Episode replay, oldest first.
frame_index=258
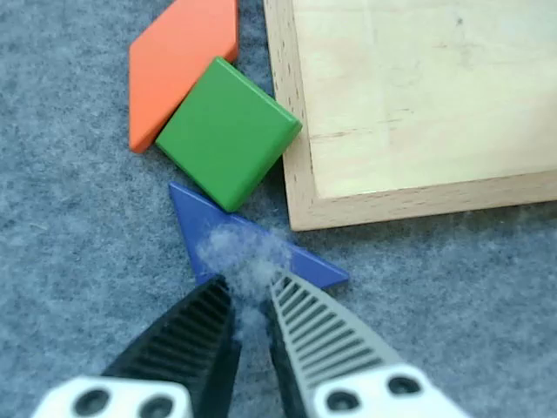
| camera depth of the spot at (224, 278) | 4.6 inches |
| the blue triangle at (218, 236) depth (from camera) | 4.8 inches |
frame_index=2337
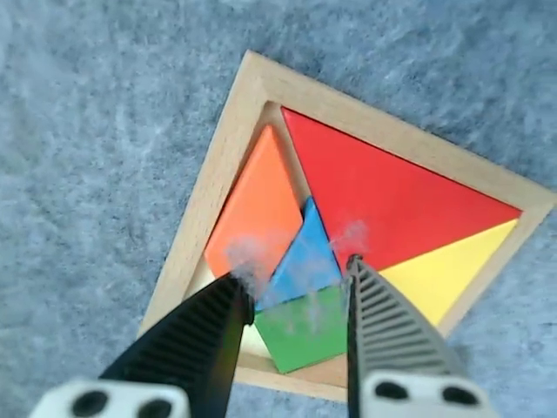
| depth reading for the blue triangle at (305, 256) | 5.3 inches |
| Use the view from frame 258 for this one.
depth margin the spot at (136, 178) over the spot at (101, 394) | 2.6 inches |
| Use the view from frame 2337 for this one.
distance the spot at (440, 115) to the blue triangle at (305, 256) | 2.5 inches |
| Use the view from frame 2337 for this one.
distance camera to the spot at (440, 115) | 5.1 inches |
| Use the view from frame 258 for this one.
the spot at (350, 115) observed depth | 5.1 inches |
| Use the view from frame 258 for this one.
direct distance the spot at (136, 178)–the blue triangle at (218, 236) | 1.4 inches |
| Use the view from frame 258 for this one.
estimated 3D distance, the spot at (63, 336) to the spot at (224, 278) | 2.4 inches |
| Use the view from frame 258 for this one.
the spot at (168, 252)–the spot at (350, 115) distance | 3.0 inches |
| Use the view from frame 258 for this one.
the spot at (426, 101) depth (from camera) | 5.1 inches |
